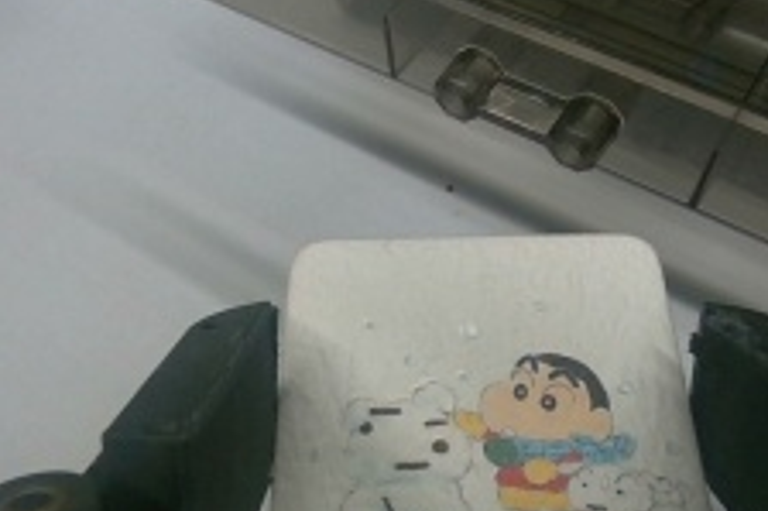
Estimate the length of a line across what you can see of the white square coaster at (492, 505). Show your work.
Actual size: about 4.8 cm
Opposite edges: (279, 437), (690, 429)
Size in the image = sqrt((690 - 279)^2 + (437 - 429)^2) = 411 px
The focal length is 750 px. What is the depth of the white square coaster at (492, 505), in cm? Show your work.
Distance from the camera = focal length * actual size / size in the image = 750 * 4.8 / 411 = 8.8 cm
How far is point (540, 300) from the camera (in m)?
0.095
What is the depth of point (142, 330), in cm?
21.3
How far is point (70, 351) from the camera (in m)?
0.211
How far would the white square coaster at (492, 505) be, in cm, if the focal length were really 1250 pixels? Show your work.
Distance from the camera = focal length * actual size / size in the image = 1250 * 4.8 / 411 = 14.6 cm
